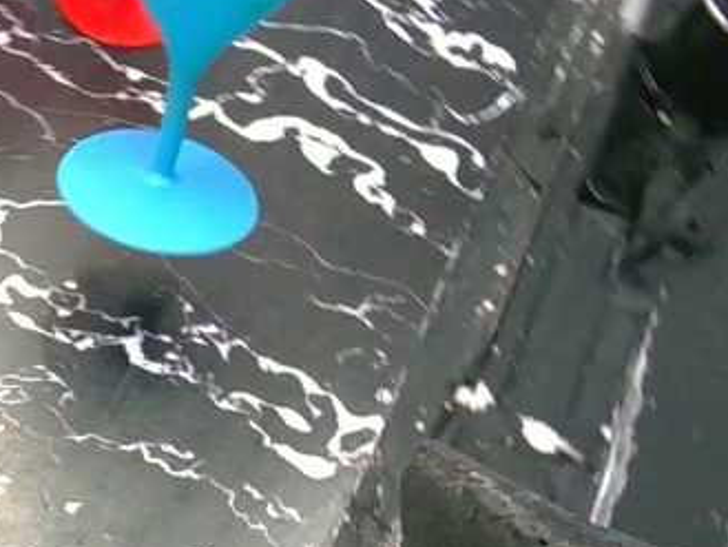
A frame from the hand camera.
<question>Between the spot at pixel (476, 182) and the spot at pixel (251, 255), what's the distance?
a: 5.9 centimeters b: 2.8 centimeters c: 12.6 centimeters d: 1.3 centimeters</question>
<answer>c</answer>
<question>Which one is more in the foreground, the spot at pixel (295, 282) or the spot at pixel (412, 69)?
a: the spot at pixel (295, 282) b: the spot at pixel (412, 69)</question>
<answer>a</answer>
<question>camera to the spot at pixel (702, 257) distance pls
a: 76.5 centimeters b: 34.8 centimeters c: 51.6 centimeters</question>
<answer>c</answer>
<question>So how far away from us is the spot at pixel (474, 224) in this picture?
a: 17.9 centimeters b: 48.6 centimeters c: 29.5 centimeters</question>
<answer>b</answer>
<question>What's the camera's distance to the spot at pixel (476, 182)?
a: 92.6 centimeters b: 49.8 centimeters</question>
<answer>b</answer>
